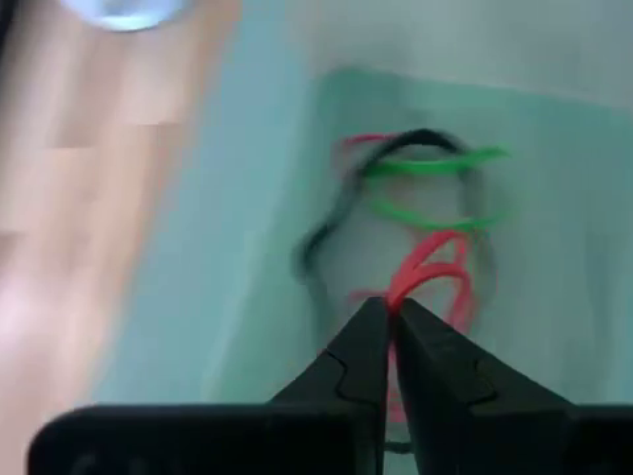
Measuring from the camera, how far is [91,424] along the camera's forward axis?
0.118 feet

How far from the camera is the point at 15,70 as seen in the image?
30.0 centimetres

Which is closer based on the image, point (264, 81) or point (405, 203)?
point (405, 203)

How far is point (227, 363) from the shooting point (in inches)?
8.18

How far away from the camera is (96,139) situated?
26.7 cm

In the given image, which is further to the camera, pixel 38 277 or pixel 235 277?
pixel 38 277

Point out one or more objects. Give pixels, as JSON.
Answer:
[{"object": "red rubber band", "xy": [434, 271]}]

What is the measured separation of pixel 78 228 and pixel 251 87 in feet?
0.414

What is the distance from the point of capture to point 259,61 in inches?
9.88

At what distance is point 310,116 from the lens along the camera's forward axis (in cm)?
23.3

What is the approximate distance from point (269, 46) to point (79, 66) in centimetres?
13.0

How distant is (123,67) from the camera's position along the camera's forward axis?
27.8 centimetres

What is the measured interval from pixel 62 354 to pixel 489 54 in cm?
27.2

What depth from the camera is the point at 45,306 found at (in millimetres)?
243

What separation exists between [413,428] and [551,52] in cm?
20.9

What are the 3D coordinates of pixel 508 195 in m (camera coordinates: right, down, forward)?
(0.091, -0.020, 0.195)

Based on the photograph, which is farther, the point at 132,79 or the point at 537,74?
the point at 132,79

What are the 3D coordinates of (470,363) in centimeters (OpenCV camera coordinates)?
(2.5, 2.1, 6.8)
